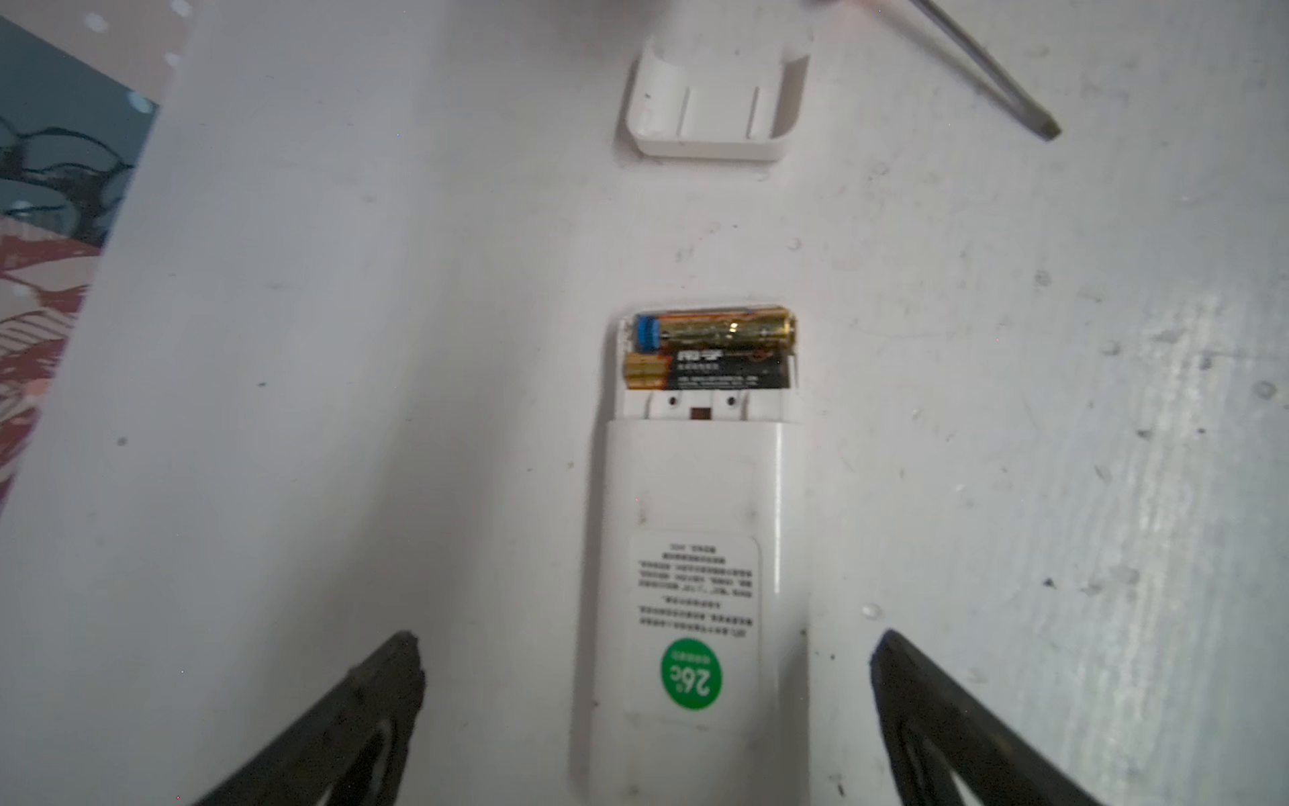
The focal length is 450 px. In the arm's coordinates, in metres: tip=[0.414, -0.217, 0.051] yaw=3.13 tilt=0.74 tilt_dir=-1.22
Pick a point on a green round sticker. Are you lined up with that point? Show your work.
Green round sticker: at (691, 669)
Going straight down, the gripper lands at: (662, 629)
Error right in the image ≈ 0.007 m
Error up in the image ≈ -0.009 m
Image right, in the arm's axes = (cos(yaw), sin(yaw)) = (cos(3.13), sin(3.13)) = (-1.000, 0.012)
Image up, in the arm's axes = (-sin(yaw), cos(yaw)) = (-0.012, -1.000)
Move = error right * image right + error up * image up = 0.007 * (-1.000, 0.012) + (-0.009) * (-0.012, -1.000) = (-0.007, 0.009) m
Target = tip + move = (0.414, -0.217) + (-0.007, 0.009) = (0.407, -0.208) m
Distance to move = sqrt((-0.007)^2 + 0.009^2) = 0.011 m
Lined up (within 0.02 m)? 0.011 < 0.02, so yes
